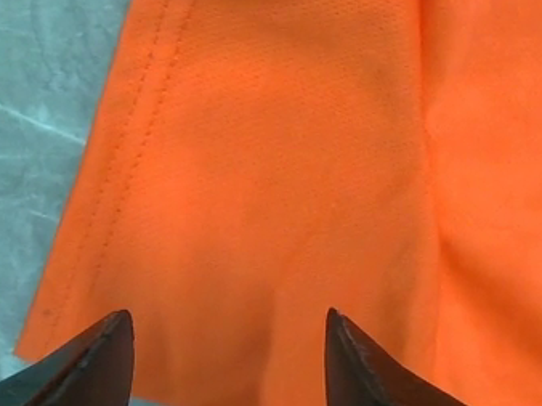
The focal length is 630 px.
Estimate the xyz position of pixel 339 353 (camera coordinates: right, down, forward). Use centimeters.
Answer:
(1.3, 2.9, 12.0)

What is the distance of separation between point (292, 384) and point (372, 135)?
0.087 meters

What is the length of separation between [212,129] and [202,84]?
12 millimetres

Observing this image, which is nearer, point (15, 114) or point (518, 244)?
point (15, 114)

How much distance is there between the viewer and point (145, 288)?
0.614 feet

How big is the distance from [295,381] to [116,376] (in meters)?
0.093

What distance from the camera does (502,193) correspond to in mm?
195

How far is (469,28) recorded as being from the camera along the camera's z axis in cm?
17.7

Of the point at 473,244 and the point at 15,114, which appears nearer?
the point at 15,114

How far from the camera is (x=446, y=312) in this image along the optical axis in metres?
0.205

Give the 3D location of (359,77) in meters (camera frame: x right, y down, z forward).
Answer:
(0.024, -0.034, 0.175)

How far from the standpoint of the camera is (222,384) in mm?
204

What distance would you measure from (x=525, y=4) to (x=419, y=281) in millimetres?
84

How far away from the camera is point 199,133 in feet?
0.571

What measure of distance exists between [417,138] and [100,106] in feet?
0.290

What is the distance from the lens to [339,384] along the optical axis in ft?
0.389

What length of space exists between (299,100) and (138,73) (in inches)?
1.71

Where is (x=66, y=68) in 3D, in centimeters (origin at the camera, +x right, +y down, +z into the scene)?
(-5.3, -3.4, 16.3)

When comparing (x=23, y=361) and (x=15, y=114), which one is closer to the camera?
(x=15, y=114)

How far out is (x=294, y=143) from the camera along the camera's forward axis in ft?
0.588

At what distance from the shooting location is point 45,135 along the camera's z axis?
0.168 meters
